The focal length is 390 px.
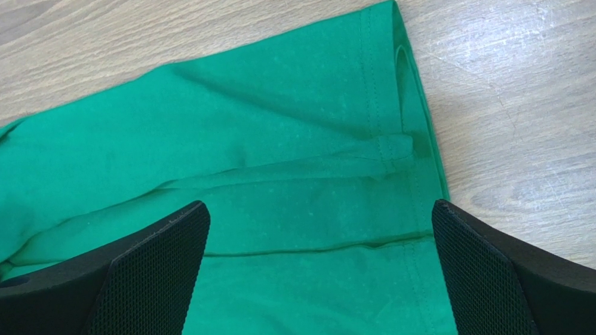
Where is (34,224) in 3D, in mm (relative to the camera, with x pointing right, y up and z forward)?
(-218, -47, 343)

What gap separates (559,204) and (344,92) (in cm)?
14.5

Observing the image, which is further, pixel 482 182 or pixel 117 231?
pixel 117 231

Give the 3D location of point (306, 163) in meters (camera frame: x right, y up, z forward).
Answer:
(0.006, 0.002, 0.262)

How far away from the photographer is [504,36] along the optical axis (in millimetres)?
210

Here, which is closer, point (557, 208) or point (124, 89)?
point (557, 208)

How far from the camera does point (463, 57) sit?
0.719 ft

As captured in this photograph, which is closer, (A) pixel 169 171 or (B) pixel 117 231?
(A) pixel 169 171

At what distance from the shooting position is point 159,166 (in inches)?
11.68

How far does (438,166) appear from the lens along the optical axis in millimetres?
234

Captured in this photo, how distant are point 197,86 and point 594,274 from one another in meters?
0.252

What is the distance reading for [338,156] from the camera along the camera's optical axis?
254mm

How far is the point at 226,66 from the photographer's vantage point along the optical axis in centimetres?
26.8

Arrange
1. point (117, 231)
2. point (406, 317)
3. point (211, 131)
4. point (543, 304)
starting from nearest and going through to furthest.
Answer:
point (543, 304) → point (406, 317) → point (211, 131) → point (117, 231)

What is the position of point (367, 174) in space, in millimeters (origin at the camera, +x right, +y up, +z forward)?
(45, -5, 250)

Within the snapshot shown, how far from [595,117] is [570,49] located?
0.041m

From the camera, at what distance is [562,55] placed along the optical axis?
0.202m

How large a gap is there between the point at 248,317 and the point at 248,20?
215mm

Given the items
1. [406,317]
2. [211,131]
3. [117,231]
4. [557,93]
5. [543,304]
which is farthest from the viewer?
[117,231]

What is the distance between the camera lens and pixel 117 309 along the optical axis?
9.2 centimetres

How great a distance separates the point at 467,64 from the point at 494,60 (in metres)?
0.015

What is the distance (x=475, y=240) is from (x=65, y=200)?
0.326m

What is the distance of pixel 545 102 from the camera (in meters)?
0.209
